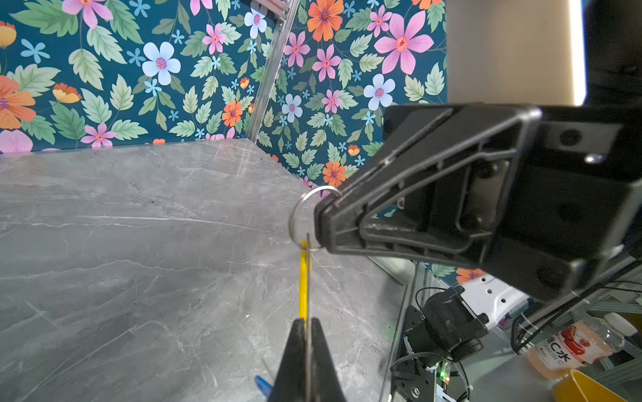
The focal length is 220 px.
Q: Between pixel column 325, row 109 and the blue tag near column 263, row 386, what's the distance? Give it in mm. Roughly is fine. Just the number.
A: 686
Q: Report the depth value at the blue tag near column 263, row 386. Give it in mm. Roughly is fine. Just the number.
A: 297
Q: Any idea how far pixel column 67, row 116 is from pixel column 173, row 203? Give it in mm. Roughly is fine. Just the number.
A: 258
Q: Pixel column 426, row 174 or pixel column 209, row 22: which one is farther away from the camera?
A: pixel column 209, row 22
